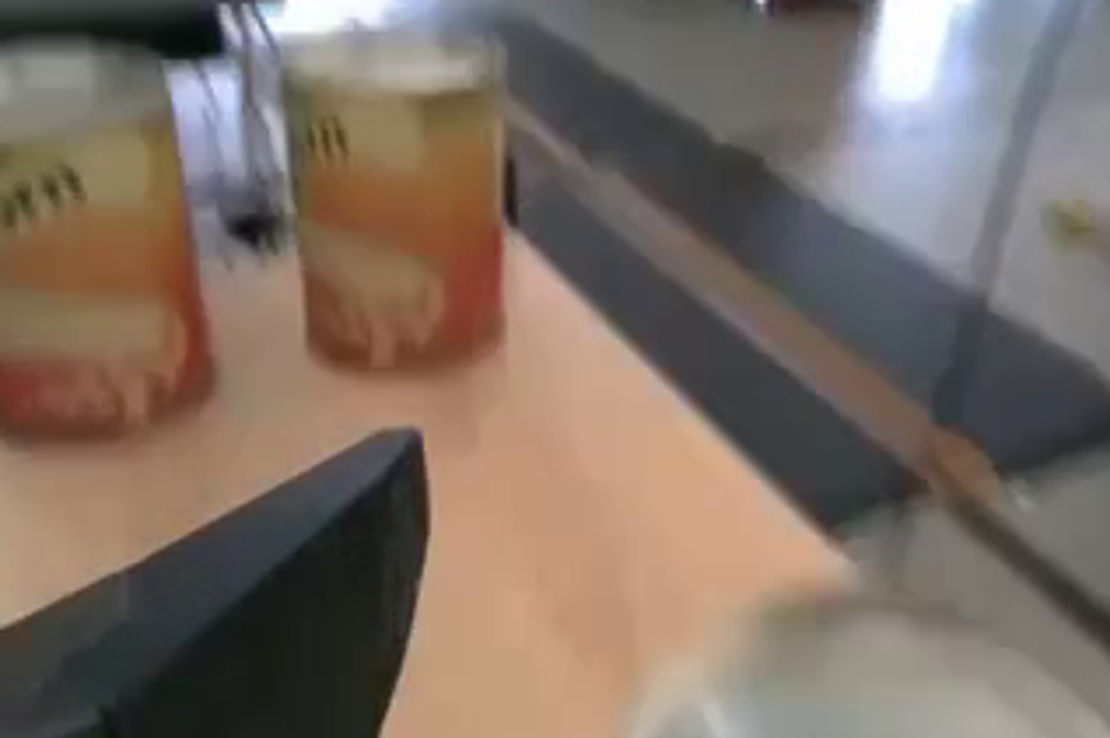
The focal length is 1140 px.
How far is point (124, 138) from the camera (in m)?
0.293
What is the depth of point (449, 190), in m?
0.339
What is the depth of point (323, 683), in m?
0.083
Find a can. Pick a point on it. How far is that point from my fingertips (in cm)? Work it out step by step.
Where the fingertips would meet: pixel (810, 472), depth ≈ 10.9 cm
Can: pixel (29, 117), depth ≈ 28.5 cm
Forward = object depth - fingertip depth = 28.5 - 10.9 = 17.6 cm
Right of the fingertips ≈ -17.9 cm
Down from the fingertips ≈ -5.9 cm
Straight-line distance = √(forward² + right² + down²) = √(17.6² + (-17.9)² + (-5.9)²) = 25.8 cm
